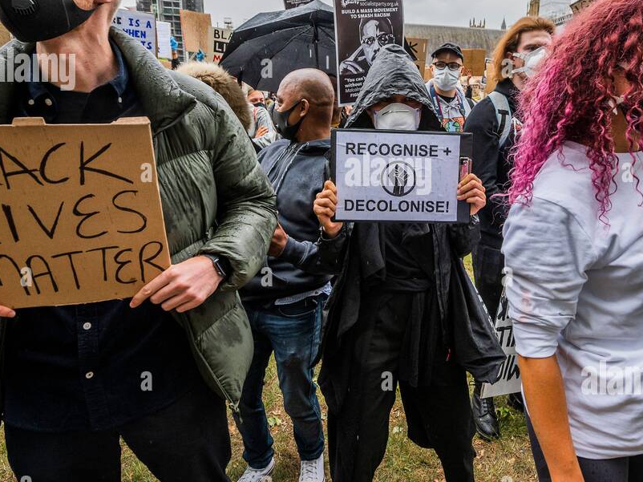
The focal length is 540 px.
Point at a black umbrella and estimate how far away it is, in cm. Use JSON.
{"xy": [282, 45], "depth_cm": 316.2}
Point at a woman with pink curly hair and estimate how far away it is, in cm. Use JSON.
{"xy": [634, 230], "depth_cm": 96.4}
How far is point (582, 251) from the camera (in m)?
0.95
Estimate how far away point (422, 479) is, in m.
1.86
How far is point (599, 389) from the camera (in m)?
1.00
